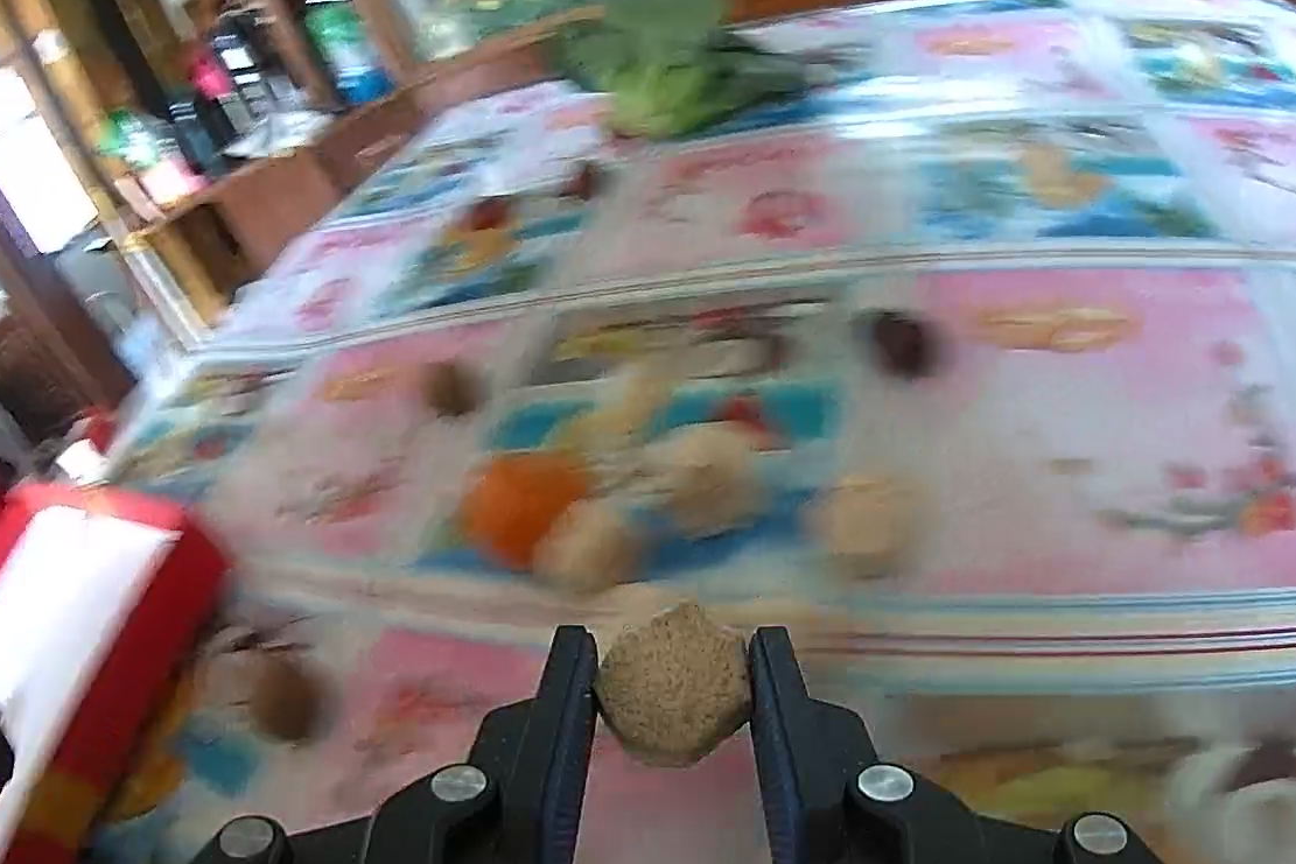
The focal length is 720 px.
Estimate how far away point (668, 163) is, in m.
0.372
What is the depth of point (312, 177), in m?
1.305
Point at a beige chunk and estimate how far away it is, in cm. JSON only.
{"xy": [675, 685], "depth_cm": 10.5}
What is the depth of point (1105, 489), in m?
0.153
